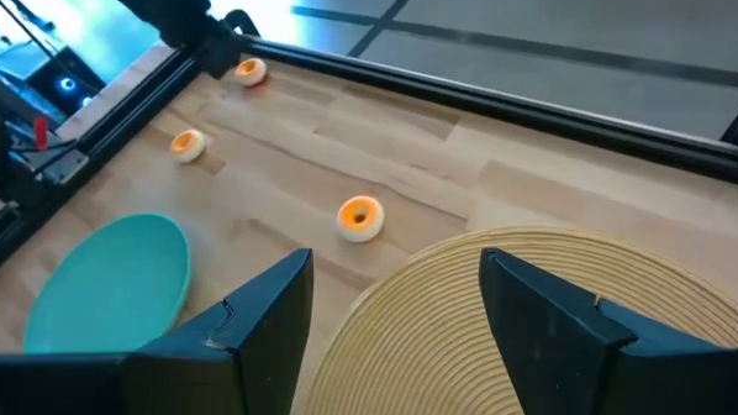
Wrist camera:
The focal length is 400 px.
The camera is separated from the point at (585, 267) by 332 mm.
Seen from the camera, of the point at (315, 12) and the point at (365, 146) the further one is the point at (315, 12).
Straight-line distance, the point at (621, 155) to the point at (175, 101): 616 mm.
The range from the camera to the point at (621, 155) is 379 mm.
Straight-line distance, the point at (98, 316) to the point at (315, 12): 2342 mm.
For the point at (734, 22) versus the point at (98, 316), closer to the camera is the point at (98, 316).
